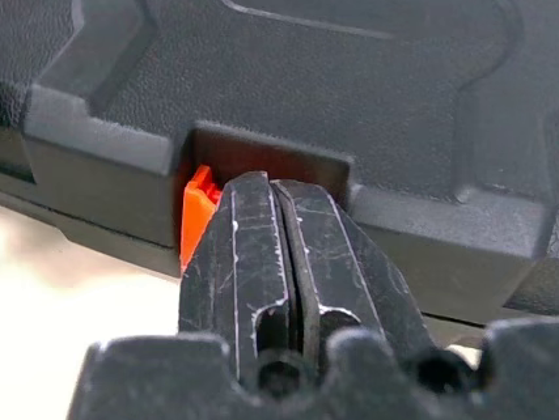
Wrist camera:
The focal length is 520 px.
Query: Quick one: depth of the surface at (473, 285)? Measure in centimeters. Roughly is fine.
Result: approx. 11 centimeters
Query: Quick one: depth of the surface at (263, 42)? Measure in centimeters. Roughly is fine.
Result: approx. 12 centimeters
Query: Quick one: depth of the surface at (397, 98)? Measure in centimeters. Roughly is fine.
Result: approx. 12 centimeters
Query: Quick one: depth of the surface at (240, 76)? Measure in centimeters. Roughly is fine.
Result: approx. 12 centimeters
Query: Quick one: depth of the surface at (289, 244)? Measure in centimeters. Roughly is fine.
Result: approx. 9 centimeters
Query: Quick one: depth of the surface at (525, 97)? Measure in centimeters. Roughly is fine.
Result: approx. 12 centimeters
